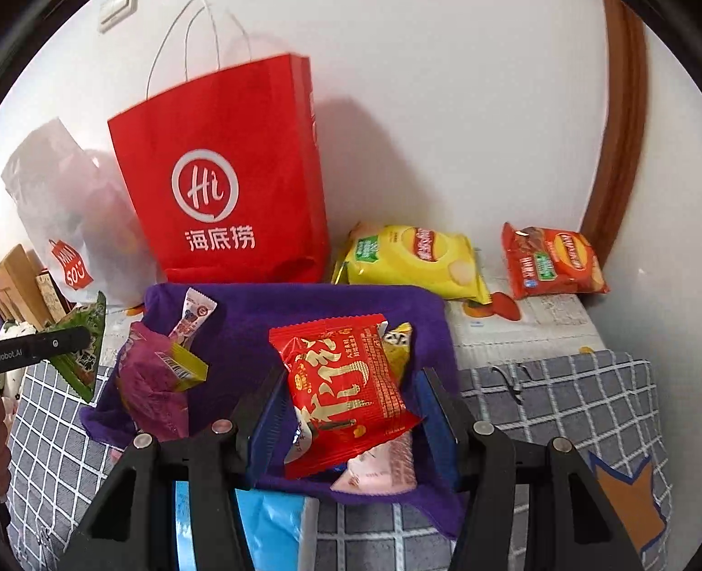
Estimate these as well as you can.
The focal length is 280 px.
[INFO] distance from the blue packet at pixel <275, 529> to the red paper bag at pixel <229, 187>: 29 cm
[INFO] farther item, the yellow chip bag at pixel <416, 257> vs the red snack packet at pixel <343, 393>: the yellow chip bag
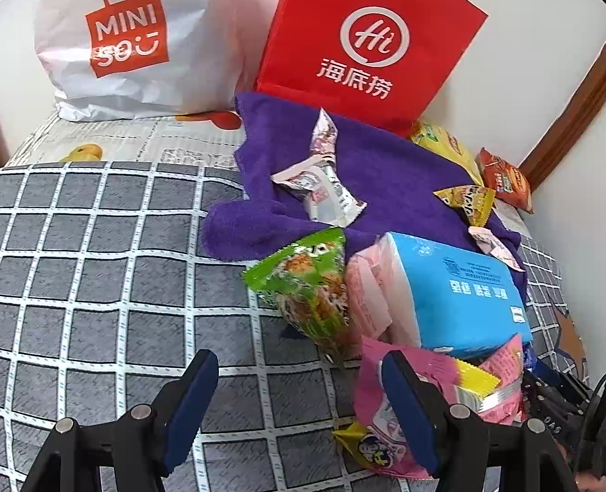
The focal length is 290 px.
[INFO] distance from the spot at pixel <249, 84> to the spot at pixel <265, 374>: 36 cm
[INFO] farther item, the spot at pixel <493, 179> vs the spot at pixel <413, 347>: the spot at pixel <493, 179>
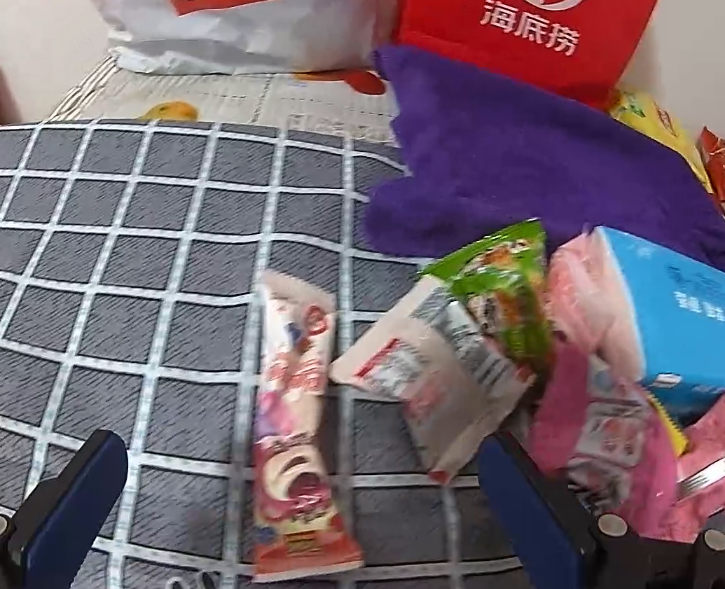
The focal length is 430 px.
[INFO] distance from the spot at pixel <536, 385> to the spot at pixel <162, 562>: 17 cm
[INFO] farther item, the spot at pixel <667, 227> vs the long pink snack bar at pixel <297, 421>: the spot at pixel <667, 227>
